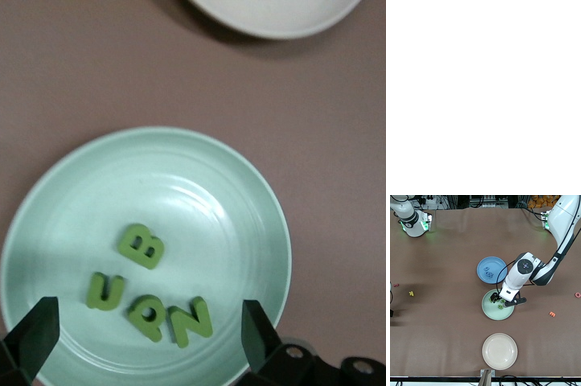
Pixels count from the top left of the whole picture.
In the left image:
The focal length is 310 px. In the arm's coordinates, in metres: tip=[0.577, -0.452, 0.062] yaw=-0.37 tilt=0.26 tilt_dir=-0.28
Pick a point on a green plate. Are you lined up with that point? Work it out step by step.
Green plate: pixel (144, 185)
Where the gripper would land: (133, 277)
Offset right in the picture ≈ 0.008 m
Offset up in the picture ≈ 0.067 m
Picture right, in the arm's axes = (cos(yaw), sin(yaw)) = (cos(-0.37), sin(-0.37)) = (0.932, -0.362)
Picture up, in the arm's axes = (-sin(yaw), cos(yaw)) = (0.362, 0.932)
Move = offset right × picture right + offset up × picture up = 0.008 × (0.932, -0.362) + 0.067 × (0.362, 0.932) = (0.032, 0.060) m
Target = tip + move = (0.577, -0.452) + (0.032, 0.060) = (0.609, -0.392) m
Distance to move = √(0.032² + 0.060²) = 0.068 m
Lined up (within 0.02 m)? 0.068 ≥ 0.02, so no
